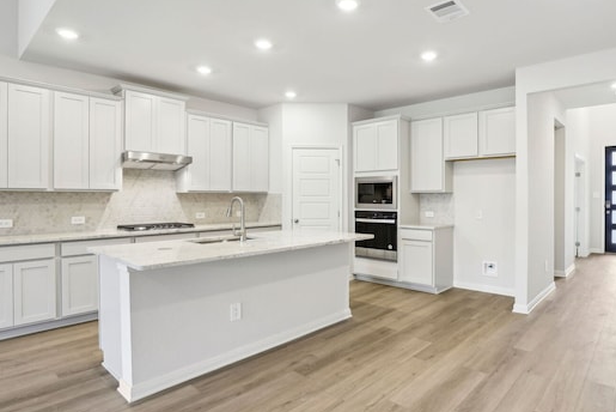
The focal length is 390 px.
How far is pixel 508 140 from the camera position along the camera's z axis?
4.48m

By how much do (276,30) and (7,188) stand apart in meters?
2.87

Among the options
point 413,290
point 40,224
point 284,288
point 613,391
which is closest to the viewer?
point 613,391

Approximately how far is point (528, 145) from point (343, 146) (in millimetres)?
2503

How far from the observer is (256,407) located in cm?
240

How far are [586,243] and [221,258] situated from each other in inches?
332

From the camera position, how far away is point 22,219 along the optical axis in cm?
410

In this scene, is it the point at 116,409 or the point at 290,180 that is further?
the point at 290,180

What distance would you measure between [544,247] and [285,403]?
3.87m

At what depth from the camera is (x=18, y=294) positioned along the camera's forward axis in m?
3.63

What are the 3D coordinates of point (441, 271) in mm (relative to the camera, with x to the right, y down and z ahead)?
(1784, 861, 5046)

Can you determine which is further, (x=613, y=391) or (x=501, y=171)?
(x=501, y=171)

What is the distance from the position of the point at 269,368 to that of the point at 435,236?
291 centimetres

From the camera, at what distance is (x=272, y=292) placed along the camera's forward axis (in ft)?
10.8

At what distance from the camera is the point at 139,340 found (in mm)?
2550

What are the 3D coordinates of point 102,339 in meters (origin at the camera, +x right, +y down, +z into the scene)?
(-1.50, 0.98, 3.00)

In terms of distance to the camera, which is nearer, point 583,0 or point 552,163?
point 583,0

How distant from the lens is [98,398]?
2.57 m

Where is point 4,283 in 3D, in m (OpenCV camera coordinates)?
(-2.61, 0.66, 3.56)

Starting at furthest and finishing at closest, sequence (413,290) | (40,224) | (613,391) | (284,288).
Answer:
(413,290) → (40,224) → (284,288) → (613,391)

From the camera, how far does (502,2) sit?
103 inches

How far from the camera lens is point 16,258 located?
3.60m

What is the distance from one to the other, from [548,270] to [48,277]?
5.58 meters
